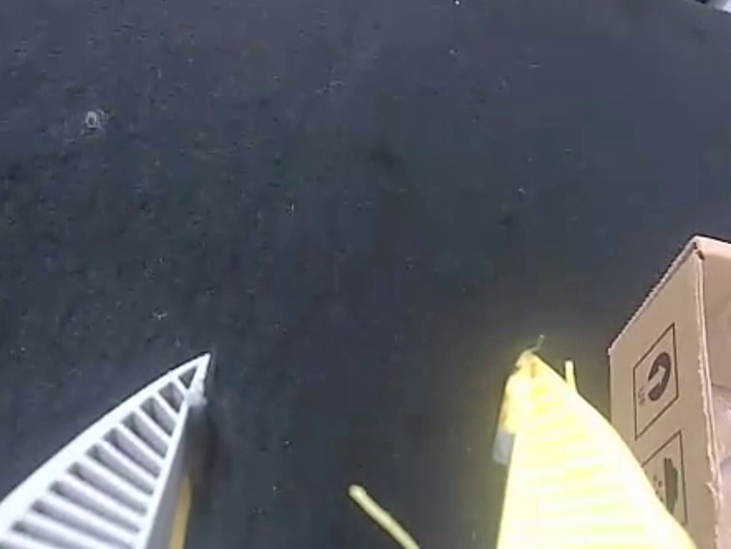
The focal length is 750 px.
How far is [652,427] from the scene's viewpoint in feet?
0.621

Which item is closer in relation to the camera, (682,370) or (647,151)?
(682,370)

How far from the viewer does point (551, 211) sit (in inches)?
10.94

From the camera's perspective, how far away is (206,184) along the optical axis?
0.257 m

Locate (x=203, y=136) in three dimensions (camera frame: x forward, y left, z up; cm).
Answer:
(27.2, 5.9, 5.0)

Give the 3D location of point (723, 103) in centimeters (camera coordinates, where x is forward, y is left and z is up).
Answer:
(34.0, -15.4, 7.4)

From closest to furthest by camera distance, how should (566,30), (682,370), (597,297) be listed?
(682,370), (597,297), (566,30)

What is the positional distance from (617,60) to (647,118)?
41 mm

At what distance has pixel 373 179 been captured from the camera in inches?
10.74

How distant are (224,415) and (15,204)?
10.2cm

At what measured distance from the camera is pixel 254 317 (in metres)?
0.225

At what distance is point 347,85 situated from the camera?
30.7 centimetres

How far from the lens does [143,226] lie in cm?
24.1

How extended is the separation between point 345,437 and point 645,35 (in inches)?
10.31

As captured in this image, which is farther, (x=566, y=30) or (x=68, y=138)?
(x=566, y=30)

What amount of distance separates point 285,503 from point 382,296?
75 mm

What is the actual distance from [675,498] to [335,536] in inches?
3.08

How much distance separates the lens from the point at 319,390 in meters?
0.213

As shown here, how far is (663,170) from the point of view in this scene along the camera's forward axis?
0.304 m

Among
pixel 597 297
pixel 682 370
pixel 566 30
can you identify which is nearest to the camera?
pixel 682 370

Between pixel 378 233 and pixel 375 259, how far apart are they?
0.012m

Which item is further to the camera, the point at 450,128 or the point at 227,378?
the point at 450,128

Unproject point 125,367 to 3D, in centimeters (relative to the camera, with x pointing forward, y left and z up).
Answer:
(20.6, 6.7, -2.6)
